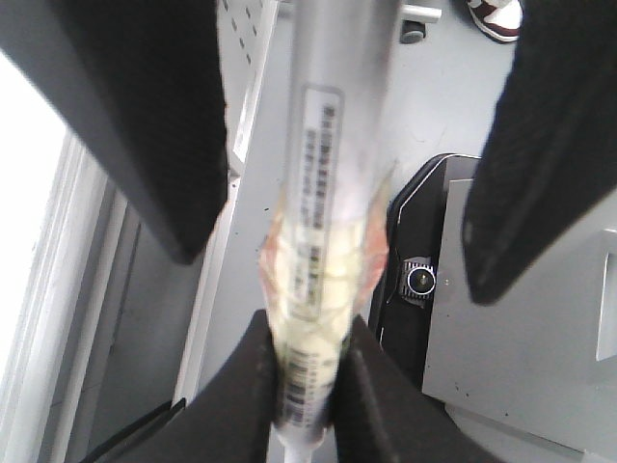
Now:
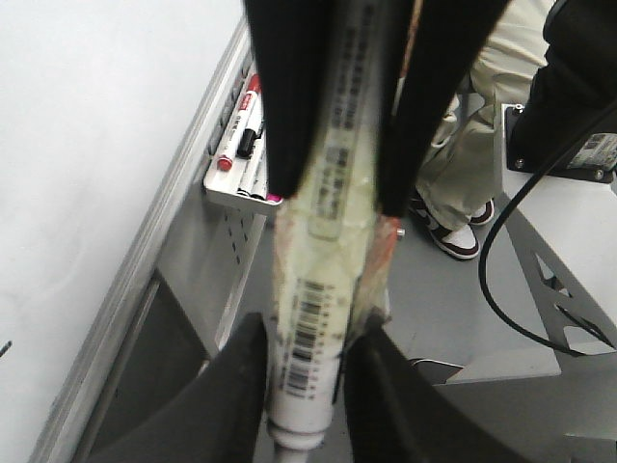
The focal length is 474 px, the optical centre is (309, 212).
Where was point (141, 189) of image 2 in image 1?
out of view
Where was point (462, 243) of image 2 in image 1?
[506, 23]
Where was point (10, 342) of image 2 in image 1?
out of view
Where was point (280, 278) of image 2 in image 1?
moved
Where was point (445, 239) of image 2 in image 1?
[488, 19]
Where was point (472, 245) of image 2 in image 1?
[518, 25]
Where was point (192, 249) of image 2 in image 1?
hidden
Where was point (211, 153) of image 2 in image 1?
out of view
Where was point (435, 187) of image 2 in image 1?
out of view
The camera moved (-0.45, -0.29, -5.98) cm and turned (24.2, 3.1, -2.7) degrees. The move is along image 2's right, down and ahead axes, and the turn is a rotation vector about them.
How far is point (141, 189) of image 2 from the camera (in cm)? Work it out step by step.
Same point in image 1: out of view, so can't triangulate
Estimated depth ≈ 30.0 cm
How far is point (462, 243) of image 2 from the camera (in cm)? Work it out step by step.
Same point in image 1: (506, 23)
Lens distortion: small
Corrected for the turn = (506, 23) rotated by (-24.2, -3.1, 2.7) degrees = (468, 242)
Disparity in x = 468 − 462 = 6 px, too small to triangulate
Estimated depth ≈ 123.1 cm
